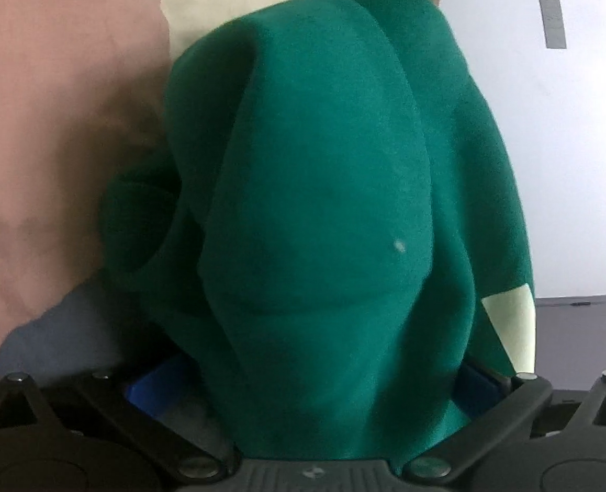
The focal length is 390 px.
camera depth of the spot at pixel (553, 52): 125 centimeters
the spot at pixel (99, 450) camera distance: 6 centimeters
camera proximity the spot at pixel (590, 274) vs the spot at pixel (296, 429): the spot at pixel (296, 429)
